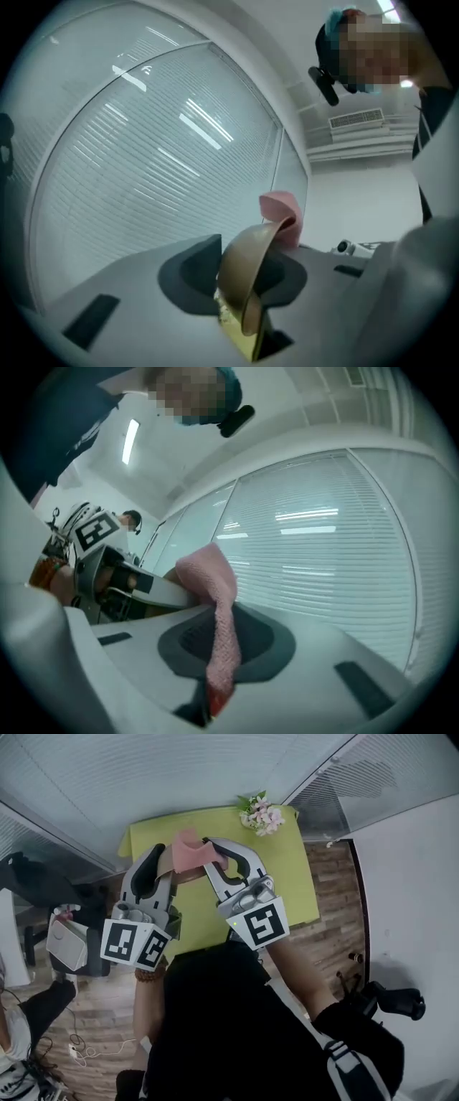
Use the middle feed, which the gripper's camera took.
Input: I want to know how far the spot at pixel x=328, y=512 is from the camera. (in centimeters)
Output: 23.9 cm.
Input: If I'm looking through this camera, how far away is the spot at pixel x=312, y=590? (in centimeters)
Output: 19.2 cm.
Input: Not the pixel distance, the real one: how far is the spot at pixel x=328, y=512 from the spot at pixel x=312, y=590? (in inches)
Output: 8.9 in.
